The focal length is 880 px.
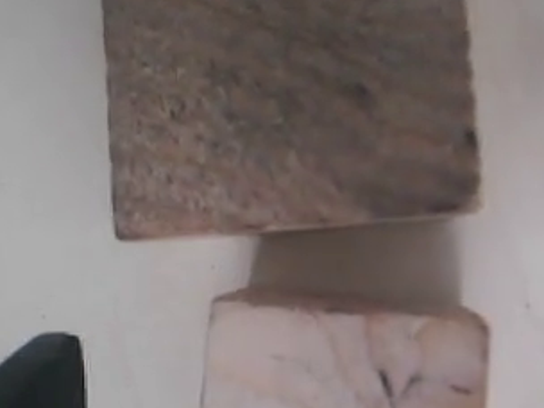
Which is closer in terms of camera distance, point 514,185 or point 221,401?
point 221,401

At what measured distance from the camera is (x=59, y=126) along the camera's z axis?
167 mm

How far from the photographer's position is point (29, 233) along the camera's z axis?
16.7 cm

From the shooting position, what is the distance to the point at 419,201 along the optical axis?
10.4 cm

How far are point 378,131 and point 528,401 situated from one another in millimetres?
75

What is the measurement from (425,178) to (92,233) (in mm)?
80

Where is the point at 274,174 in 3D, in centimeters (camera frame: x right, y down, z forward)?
(0.0, -0.4, 10.6)

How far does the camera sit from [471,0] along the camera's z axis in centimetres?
15.9

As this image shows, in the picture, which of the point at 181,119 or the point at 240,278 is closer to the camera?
the point at 181,119

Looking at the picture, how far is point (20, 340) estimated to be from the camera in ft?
0.55

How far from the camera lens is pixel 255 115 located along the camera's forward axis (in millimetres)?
106

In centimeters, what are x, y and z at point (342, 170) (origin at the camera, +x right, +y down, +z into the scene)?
(0.8, -0.4, 10.5)

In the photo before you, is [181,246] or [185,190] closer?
[185,190]

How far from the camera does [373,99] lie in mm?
105

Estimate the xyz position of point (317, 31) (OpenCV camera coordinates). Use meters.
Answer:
(0.006, -0.021, 0.105)

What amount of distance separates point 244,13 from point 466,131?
0.03m

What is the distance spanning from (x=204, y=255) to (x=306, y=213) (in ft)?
0.20

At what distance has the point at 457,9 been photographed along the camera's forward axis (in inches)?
4.10

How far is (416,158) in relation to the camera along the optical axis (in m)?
0.10

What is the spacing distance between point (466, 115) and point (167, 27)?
3.8 centimetres

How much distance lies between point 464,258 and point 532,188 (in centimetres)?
1.8
